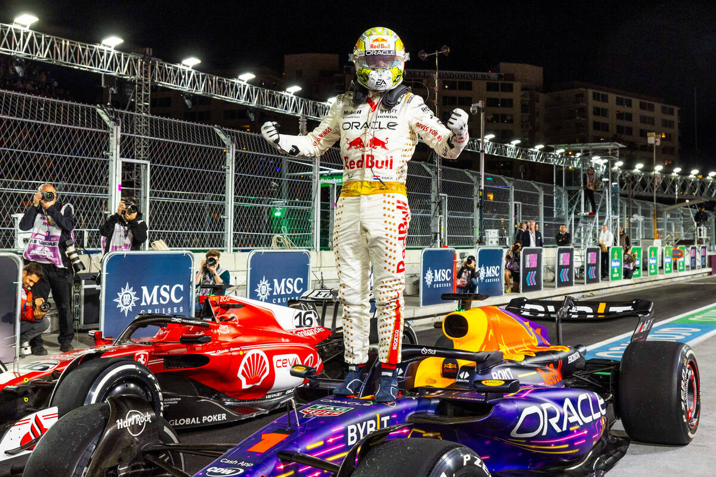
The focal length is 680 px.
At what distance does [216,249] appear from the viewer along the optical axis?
10.7 meters

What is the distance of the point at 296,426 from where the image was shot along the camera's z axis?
9.36ft

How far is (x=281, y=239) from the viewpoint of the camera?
13.1m

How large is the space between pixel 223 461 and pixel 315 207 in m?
11.1

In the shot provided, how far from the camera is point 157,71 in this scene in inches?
801

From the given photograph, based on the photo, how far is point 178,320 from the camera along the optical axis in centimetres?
524

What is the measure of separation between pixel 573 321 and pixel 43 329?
5.88 meters

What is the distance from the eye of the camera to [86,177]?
32.1ft

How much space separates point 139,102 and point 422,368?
19.1 m

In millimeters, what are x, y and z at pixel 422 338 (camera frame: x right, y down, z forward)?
(949, 1487, 10039)

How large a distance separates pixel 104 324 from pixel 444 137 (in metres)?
5.42

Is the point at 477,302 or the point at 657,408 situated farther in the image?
the point at 477,302

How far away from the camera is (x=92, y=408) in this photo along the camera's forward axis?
3.14 meters

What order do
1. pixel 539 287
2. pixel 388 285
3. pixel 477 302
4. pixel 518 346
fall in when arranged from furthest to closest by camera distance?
pixel 539 287 > pixel 477 302 > pixel 518 346 > pixel 388 285

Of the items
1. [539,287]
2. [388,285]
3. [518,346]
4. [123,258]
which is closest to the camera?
[388,285]

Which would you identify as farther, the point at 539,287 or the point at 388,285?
the point at 539,287

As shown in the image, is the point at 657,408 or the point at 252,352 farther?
the point at 252,352

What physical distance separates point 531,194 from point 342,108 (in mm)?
19890

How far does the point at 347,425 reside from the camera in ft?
9.47

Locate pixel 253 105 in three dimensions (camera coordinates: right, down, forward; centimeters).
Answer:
(-352, -451, 2295)

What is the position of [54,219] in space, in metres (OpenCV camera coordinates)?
(-3.66, -0.23, 8.18)

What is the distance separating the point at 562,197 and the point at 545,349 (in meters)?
22.0

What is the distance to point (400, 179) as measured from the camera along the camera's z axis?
3.89 metres
